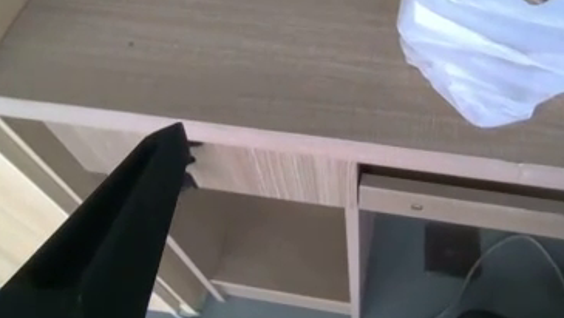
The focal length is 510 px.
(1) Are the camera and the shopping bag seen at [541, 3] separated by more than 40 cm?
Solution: no
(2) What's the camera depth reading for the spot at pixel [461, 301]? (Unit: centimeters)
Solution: 97.6
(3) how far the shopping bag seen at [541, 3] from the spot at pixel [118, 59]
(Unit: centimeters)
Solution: 32.8
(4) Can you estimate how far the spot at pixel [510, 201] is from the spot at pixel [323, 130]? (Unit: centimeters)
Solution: 18.7
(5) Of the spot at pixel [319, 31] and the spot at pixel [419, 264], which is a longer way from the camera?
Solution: spot at pixel [419, 264]
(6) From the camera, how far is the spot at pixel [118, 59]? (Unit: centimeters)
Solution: 43.6
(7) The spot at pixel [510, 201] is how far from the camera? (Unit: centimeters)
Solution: 42.6
